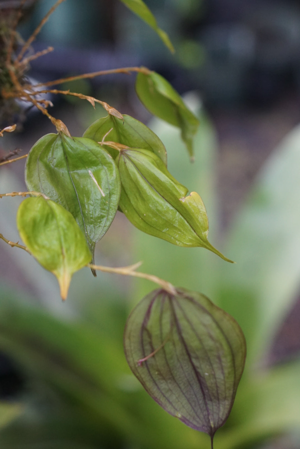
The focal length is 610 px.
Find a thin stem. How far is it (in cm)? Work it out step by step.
Position in the image: (95, 74)
Edges: (33, 85), (148, 69)
Apparent span = sqrt((148 - 33)^2 + (85 - 69)^2) = 116 px
Actual span ≈ 3.8 cm
Distance = focal length * actual span / apparent span = 610 * 3.8 / 116 = 20.0 cm
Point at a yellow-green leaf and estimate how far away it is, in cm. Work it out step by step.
Position in the image: (76, 180)
Edges: (41, 138), (111, 222)
Apparent span = sqrt((111 - 41)^2 + (222 - 138)^2) = 109 px
Actual span ≈ 3.0 cm
Distance = focal length * actual span / apparent span = 610 * 3.0 / 109 = 16.8 cm
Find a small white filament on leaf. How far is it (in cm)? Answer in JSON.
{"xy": [96, 182], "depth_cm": 16.2}
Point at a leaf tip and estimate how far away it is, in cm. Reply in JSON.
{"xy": [64, 284], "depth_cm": 14.7}
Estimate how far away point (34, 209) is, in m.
0.153
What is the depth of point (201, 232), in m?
0.165
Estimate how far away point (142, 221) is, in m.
0.172
